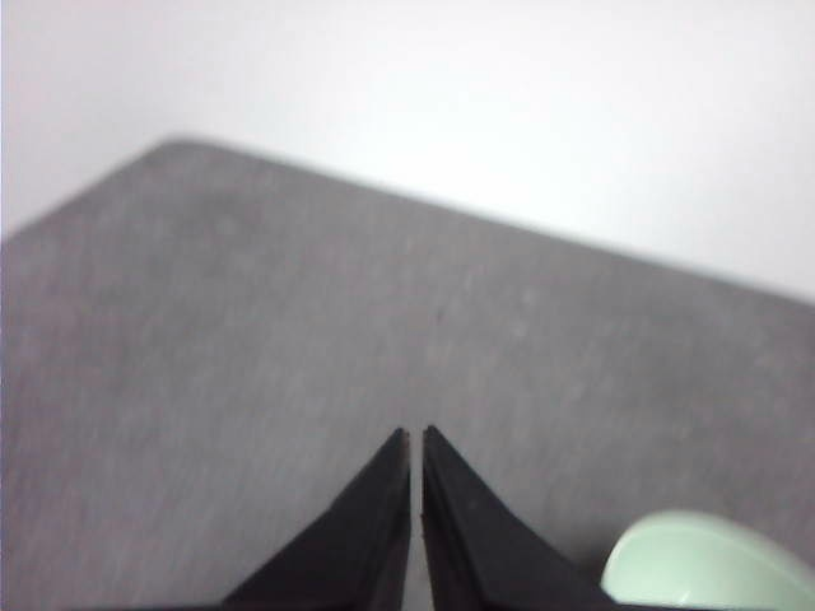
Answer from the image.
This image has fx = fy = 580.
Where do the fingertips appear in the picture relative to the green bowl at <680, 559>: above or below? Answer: above
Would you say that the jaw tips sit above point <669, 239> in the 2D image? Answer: no
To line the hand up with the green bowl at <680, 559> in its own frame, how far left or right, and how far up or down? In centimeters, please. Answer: 13.4 to the right; 15.5 down
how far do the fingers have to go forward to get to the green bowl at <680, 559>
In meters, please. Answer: 0.128
